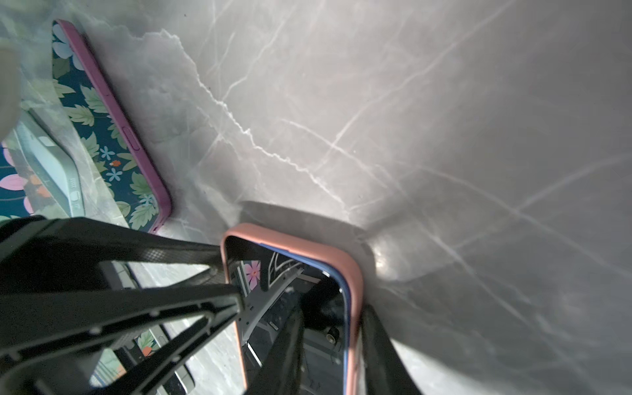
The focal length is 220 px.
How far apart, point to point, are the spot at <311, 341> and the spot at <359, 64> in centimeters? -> Close to 10.8 centimetres.
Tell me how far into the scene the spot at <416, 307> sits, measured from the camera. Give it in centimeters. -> Roughly 8.8 centimetres from the viewpoint.
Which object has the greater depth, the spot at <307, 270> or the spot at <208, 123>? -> The spot at <208, 123>, it's more distant.
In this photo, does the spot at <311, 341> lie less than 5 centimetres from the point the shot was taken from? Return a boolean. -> False
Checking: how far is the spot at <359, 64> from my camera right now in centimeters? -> The spot at <359, 64> sits about 7.6 centimetres away.
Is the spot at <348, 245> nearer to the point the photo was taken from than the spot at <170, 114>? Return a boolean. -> True
